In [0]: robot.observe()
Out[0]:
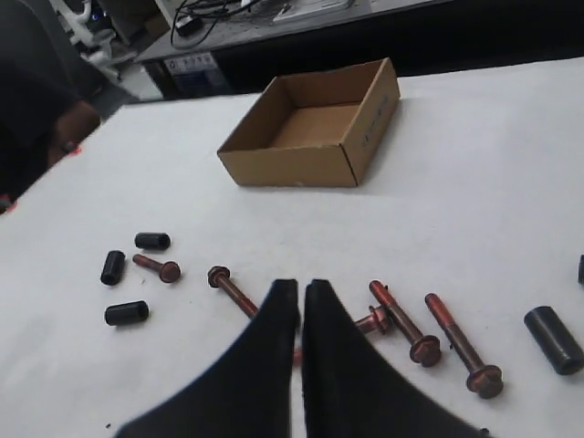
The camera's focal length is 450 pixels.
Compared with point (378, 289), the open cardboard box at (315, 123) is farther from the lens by 214 millimetres.
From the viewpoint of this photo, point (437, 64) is 568 millimetres away.
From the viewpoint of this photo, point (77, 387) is 368 millimetres away.
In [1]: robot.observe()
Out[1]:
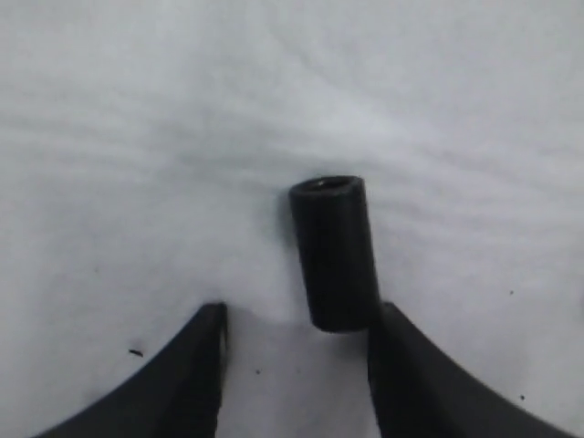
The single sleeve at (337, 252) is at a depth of 104 millimetres.
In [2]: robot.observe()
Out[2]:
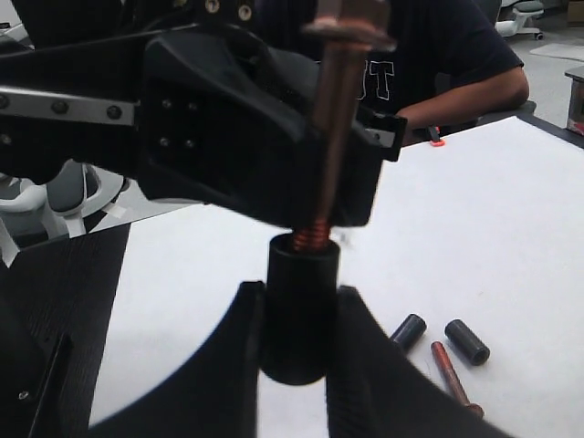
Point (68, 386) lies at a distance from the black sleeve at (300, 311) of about 387 millimetres.
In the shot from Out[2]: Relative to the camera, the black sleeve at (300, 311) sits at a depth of 105 millimetres.
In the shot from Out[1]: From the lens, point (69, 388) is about 132 millimetres away.
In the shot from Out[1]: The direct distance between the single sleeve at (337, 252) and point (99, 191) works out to 63 millimetres.
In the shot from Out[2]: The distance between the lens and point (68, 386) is 402 millimetres.
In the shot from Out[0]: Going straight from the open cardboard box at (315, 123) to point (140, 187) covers 241 millimetres.
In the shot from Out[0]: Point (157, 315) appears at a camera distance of 395 millimetres.
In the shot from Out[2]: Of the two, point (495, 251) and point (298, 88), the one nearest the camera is point (298, 88).
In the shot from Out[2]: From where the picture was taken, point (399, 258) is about 460 millimetres away.
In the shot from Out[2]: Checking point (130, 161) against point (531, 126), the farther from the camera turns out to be point (531, 126).
